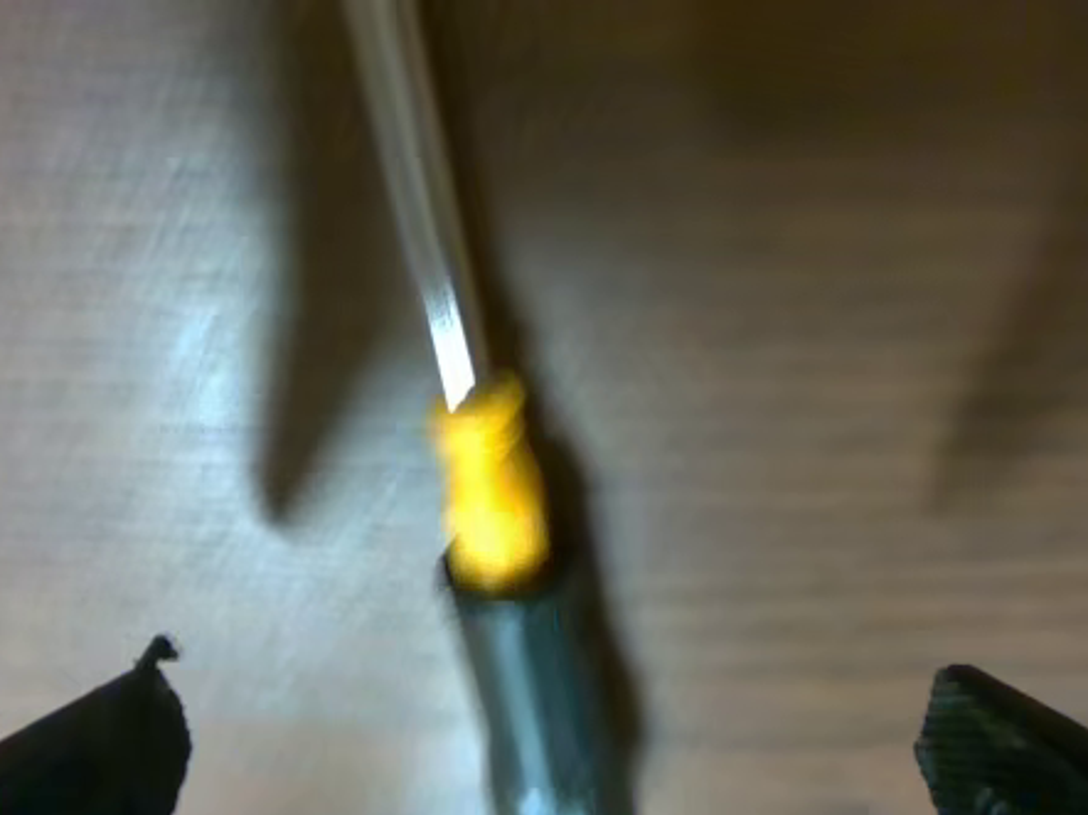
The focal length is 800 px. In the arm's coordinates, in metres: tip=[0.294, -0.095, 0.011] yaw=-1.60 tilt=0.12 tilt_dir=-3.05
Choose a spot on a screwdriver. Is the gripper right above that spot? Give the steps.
Screwdriver: pixel (557, 784)
Going straight down, the gripper lands at: (544, 667)
Error right in the image ≈ 0.002 m
Error up in the image ≈ -0.023 m
Image right, in the arm's axes = (cos(yaw), sin(yaw)) = (cos(-1.60), sin(-1.60)) = (-0.029, -1.000)
Image up, in the arm's axes = (-sin(yaw), cos(yaw)) = (1.000, -0.029)
Move = error right · image right + error up · image up = 0.002 · (-0.029, -1.000) + (-0.023) · (1.000, -0.029) = (-0.023, -0.001) m
New position = tip + move = (0.294, -0.095) + (-0.023, -0.001) = (0.271, -0.096) m
Distance to move = √((-0.023)² + (-0.001)²) = 0.023 m
Lined up (within 0.02 m)? 0.023 ≥ 0.02, so no
